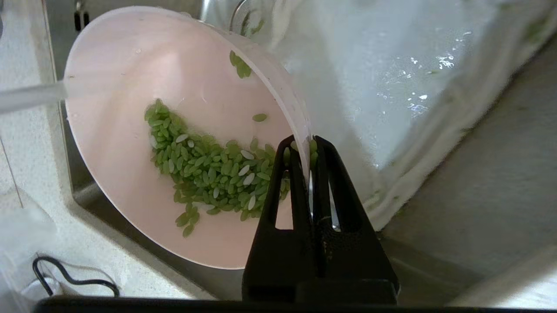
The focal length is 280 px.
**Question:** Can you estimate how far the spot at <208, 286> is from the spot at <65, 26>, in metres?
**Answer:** Around 0.312 m

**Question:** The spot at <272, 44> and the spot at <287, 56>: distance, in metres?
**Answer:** Around 0.026 m

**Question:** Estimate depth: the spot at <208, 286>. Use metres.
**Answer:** Around 0.341 m

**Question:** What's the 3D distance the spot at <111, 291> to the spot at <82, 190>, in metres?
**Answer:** Around 0.161 m

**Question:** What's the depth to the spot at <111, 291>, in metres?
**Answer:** Around 0.413 m

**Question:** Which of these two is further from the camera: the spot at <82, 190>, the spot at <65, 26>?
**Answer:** The spot at <82, 190>

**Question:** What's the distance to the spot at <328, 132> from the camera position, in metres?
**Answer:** Around 0.396 m

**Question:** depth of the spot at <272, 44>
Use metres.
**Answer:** Around 0.365 m

